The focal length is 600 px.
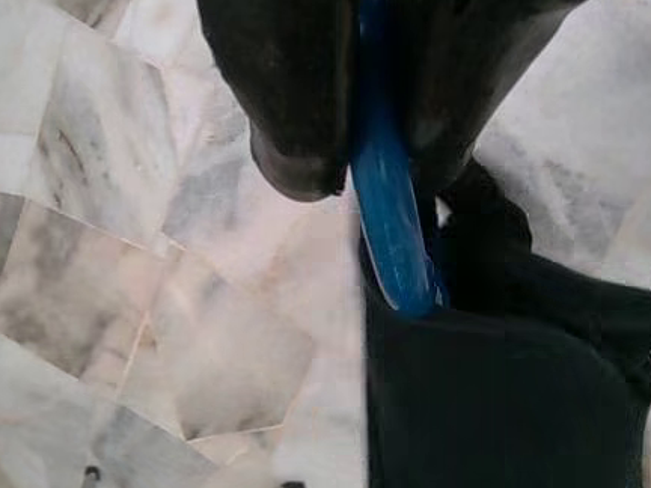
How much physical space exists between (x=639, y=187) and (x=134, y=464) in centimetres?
84.6

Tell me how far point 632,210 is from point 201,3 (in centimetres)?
69.2

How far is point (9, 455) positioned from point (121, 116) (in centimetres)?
67.4

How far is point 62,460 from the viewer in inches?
40.46

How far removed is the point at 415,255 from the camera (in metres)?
0.09

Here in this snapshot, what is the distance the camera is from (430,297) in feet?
0.31

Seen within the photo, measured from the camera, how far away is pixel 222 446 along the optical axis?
909 mm

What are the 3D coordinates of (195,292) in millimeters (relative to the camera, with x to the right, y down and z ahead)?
(-195, 73, 883)

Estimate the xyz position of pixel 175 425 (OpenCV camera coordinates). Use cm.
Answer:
(-23.7, 28.6, 93.1)

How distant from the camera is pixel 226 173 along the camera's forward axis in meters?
0.83

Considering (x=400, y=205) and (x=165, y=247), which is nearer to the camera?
(x=400, y=205)

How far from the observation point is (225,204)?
0.84 m

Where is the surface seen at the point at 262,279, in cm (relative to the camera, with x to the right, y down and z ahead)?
(-8.9, 5.0, 84.2)

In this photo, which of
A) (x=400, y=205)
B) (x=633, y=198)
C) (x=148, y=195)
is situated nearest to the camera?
(x=400, y=205)

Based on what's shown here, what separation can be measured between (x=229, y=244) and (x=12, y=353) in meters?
0.49

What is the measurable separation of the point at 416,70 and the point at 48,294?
1028mm

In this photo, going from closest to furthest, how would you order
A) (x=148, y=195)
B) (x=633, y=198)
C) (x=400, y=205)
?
(x=400, y=205) < (x=633, y=198) < (x=148, y=195)

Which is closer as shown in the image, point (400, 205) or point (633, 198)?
point (400, 205)

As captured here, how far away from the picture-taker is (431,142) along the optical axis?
0.259 ft

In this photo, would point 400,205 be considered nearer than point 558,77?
Yes

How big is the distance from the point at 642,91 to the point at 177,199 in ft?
1.99

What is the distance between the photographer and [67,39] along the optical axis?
2.892 ft

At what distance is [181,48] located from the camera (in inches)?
32.32
